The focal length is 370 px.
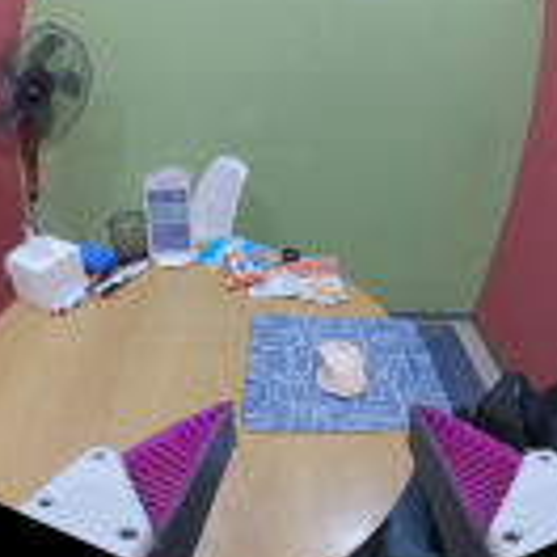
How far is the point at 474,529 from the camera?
0.064m

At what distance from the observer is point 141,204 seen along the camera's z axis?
5.103 feet

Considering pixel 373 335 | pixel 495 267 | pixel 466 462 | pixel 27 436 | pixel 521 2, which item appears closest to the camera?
pixel 466 462

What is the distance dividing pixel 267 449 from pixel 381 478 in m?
0.145

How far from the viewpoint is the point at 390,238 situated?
1.640 metres

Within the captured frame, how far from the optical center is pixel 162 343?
0.580m

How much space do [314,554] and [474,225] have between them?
1673 millimetres

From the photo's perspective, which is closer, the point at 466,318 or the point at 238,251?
the point at 238,251

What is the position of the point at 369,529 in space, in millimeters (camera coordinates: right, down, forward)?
(91, 277, 327)

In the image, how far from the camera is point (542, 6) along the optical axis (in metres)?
0.986

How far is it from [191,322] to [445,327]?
1.619 meters

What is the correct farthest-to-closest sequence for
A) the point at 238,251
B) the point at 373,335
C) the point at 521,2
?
the point at 521,2, the point at 238,251, the point at 373,335

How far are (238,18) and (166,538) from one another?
1.516 metres

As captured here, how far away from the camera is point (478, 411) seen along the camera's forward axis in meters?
0.554

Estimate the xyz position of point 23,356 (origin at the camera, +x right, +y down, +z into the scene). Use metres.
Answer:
(-0.446, 0.133, 0.509)

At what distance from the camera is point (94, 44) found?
1170mm

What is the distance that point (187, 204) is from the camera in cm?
73.7

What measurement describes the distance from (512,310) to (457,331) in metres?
0.374

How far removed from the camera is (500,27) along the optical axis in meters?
1.090

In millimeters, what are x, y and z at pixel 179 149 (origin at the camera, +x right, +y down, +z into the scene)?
(-421, -527, 1433)

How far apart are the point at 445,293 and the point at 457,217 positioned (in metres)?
0.437

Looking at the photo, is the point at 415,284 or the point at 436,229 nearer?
the point at 436,229

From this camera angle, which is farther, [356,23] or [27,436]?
[356,23]
